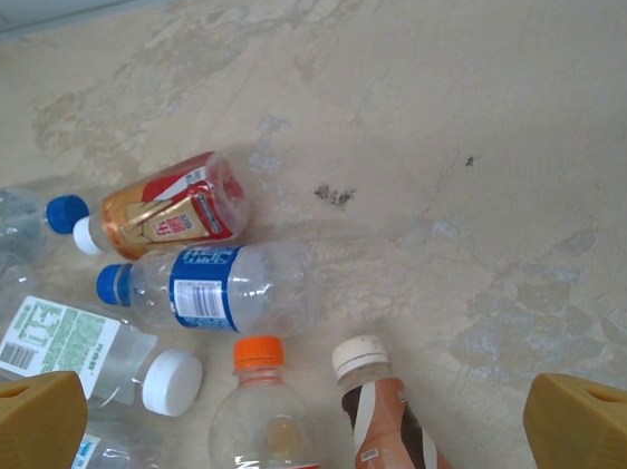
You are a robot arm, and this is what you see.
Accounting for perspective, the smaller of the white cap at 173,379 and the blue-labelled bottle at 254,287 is the white cap.
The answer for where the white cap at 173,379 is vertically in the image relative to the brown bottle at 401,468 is up.
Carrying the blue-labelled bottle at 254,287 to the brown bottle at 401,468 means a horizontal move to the right in the frame.
